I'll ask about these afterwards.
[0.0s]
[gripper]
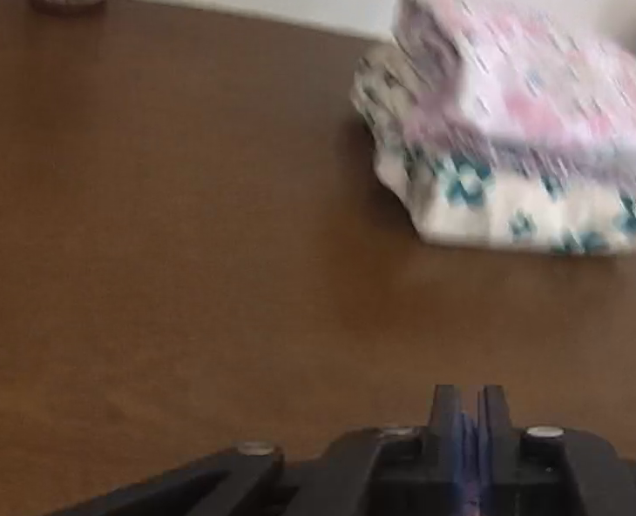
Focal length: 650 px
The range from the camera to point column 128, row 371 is 22.6 cm.
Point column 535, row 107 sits 28.2 cm from the camera.
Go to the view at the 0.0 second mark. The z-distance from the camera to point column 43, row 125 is 31.5 cm.
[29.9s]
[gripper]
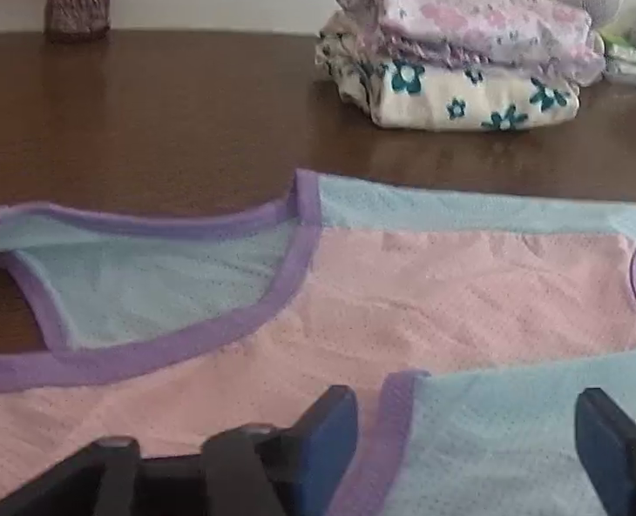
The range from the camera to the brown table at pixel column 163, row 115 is 40.0 cm.
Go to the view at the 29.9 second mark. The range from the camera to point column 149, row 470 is 9.7 cm.
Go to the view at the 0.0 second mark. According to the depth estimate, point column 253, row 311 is 26.2 cm from the camera.
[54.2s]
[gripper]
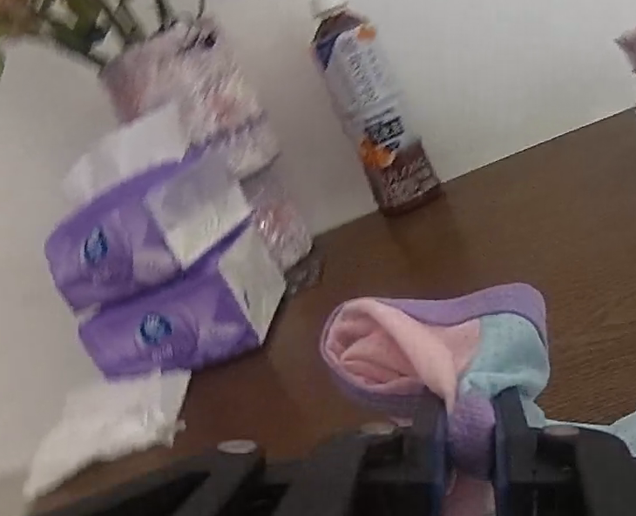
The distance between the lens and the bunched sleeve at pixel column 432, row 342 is 16.5 cm.
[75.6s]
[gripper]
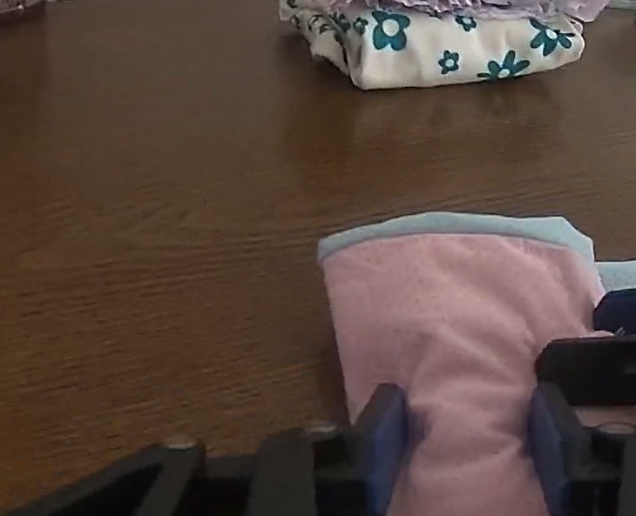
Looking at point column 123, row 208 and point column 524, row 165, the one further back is point column 524, row 165.
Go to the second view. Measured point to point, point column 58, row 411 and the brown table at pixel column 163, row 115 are 25.5 cm apart.
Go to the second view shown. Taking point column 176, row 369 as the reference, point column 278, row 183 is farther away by 13.3 cm.
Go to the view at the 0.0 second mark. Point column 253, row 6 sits 48.8 cm from the camera.
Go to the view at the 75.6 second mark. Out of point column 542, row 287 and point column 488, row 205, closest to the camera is point column 542, row 287.
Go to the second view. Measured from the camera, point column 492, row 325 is 25.0 cm away.
